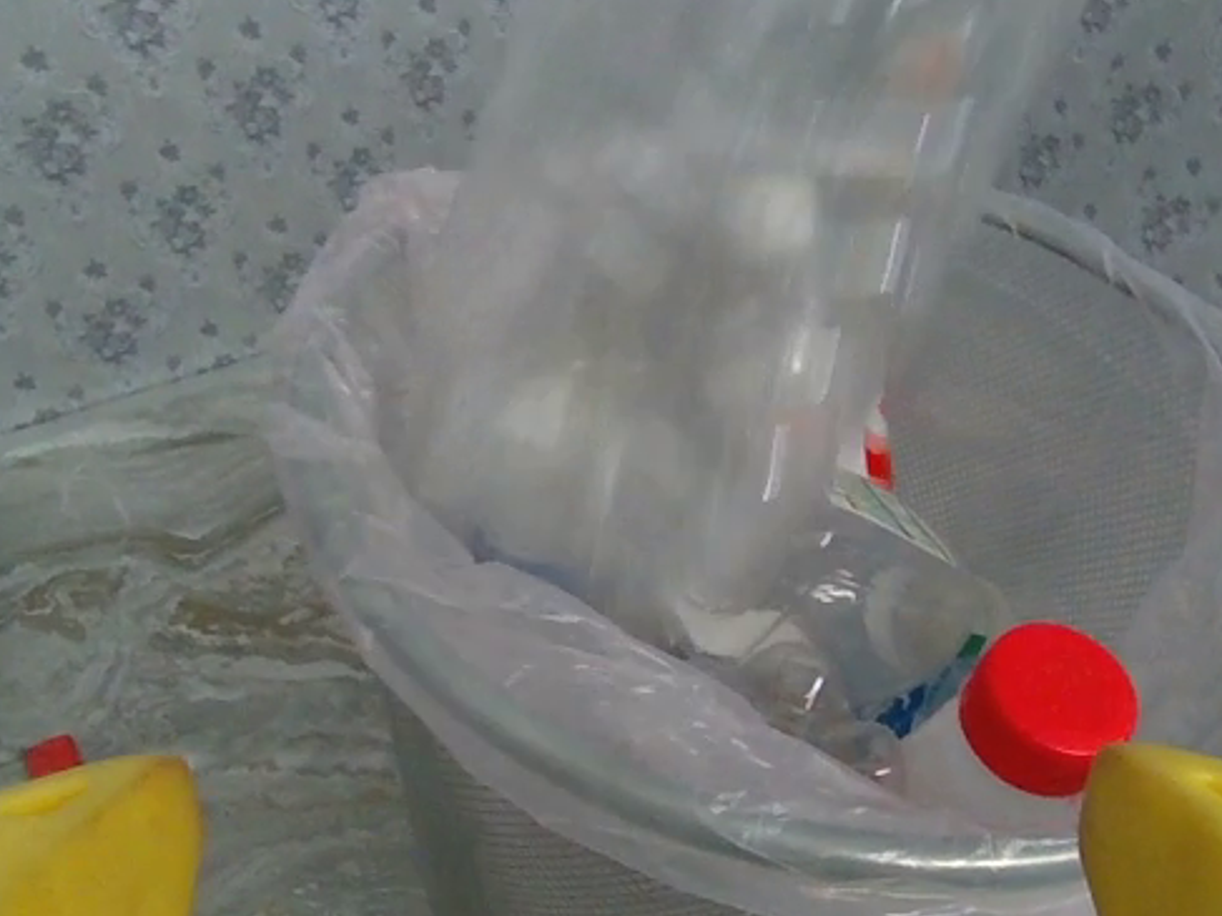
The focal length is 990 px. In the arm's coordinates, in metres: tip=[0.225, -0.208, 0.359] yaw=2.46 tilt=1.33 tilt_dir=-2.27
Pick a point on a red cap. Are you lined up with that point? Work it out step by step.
Red cap: pixel (1050, 706)
Going straight down, the gripper lands: below the picture
Offset right in the picture ≈ 0.085 m
Offset up in the picture ≈ 0.063 m
Picture right, in the arm's axes = (cos(yaw), sin(yaw)) = (cos(2.46), sin(2.46)) = (-0.777, 0.630)
Picture up, in the arm's axes = (-sin(yaw), cos(yaw)) = (-0.630, -0.777)
Move = offset right × picture right + offset up × picture up = 0.085 × (-0.777, 0.630) + 0.063 × (-0.630, -0.777) = (-0.106, 0.005) m
New position = tip + move = (0.225, -0.208) + (-0.106, 0.005) = (0.119, -0.203) m
Distance to move = √((-0.106)² + 0.005²) = 0.106 m
Lined up (within 0.02 m)? 0.106 ≥ 0.02, so no
